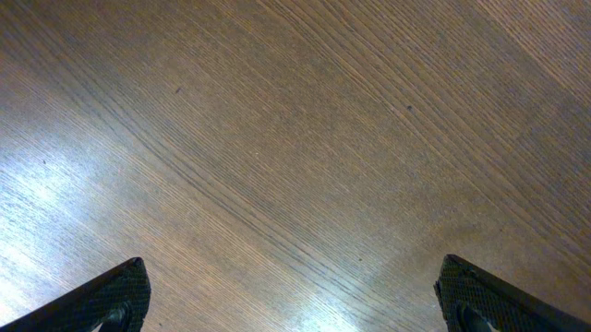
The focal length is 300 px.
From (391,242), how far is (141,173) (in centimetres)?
24.2

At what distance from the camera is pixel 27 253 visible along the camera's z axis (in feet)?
1.007

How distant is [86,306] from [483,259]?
0.311 meters

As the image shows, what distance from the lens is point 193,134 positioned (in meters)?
0.267

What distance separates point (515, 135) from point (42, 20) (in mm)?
414

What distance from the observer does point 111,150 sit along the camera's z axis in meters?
0.276

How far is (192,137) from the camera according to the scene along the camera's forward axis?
0.268 metres

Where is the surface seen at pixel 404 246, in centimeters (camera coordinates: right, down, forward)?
(10.1, 7.5, 28.0)

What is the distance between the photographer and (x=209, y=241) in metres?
0.291

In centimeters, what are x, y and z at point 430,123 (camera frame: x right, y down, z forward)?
(11.3, -3.7, 25.3)

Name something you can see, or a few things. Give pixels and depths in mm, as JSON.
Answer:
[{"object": "brown wooden table", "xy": [276, 166], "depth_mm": 269}]

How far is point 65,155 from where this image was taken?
11.01 inches

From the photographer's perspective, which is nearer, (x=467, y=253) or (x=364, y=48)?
(x=364, y=48)

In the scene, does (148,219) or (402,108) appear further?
(148,219)

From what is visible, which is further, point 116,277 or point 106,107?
point 106,107

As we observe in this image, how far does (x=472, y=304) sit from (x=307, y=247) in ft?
0.705

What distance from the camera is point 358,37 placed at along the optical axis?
241 millimetres

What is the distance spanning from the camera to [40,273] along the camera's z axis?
0.312 metres
